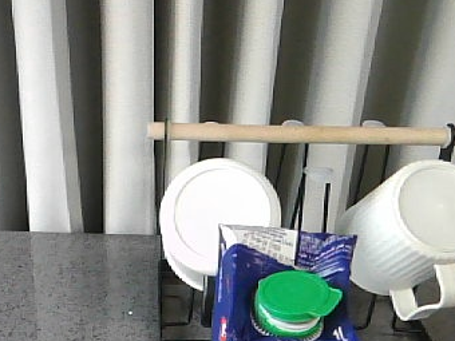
The green cap measures 0.03 meters across.
From the viewpoint of this photo, the green cap is 0.28 meters away.
